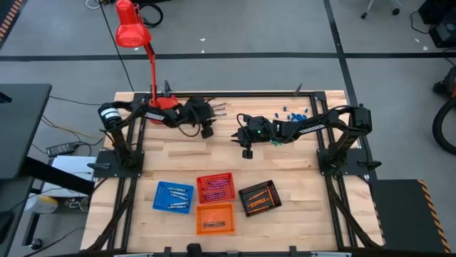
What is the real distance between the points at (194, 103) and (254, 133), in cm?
26.8
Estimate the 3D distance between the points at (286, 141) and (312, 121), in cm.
12.5
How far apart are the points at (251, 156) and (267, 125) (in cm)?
17.6
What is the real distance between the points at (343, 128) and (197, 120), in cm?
56.6
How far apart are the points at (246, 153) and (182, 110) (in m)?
0.316
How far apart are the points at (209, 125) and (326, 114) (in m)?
0.505
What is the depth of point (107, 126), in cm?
69.6
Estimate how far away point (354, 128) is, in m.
0.680
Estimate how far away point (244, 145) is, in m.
0.946
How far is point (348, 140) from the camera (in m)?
0.791
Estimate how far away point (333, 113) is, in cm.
70.8
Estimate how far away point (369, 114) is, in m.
0.688
